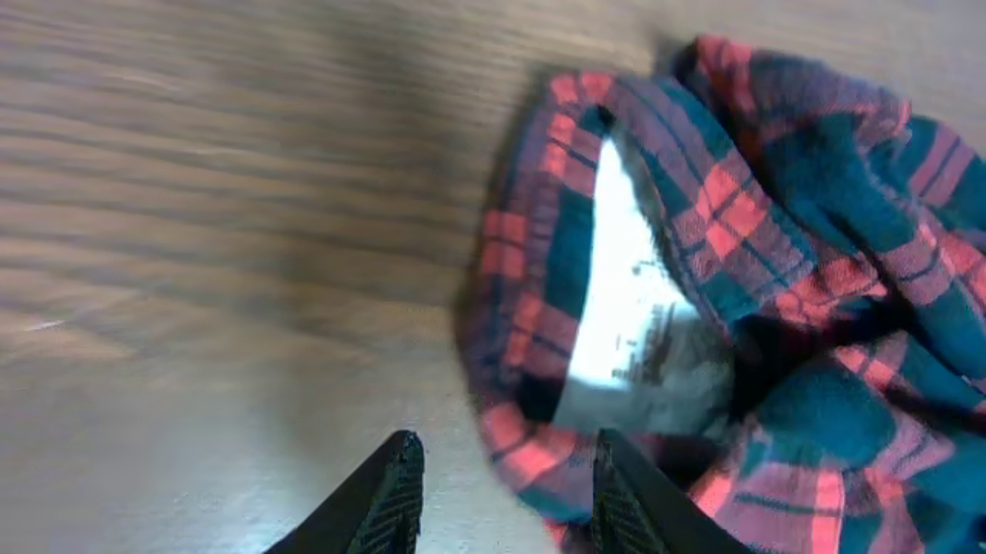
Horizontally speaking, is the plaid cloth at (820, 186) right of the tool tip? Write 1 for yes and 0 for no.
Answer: 1
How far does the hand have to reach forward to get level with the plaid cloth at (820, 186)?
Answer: 8.4 cm more.
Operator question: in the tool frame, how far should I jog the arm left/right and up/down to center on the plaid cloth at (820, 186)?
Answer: Go 10.3 cm right and 2.9 cm up.
